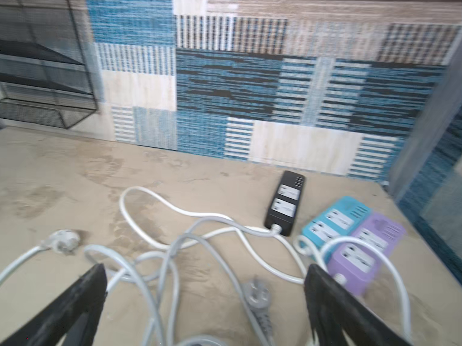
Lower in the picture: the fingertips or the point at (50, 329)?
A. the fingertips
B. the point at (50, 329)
B. the point at (50, 329)
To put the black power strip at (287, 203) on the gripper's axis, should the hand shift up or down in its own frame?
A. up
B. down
B. down
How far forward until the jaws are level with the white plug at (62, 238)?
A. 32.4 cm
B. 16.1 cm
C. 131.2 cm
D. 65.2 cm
B. 16.1 cm
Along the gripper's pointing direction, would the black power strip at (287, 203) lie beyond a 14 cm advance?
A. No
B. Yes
B. Yes
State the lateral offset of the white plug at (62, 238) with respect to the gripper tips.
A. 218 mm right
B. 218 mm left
B. 218 mm left
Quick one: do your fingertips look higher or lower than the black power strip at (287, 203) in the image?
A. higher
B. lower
B. lower
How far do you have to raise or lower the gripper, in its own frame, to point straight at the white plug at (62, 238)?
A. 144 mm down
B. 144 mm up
A. 144 mm down
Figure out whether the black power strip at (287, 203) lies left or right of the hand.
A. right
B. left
A. right
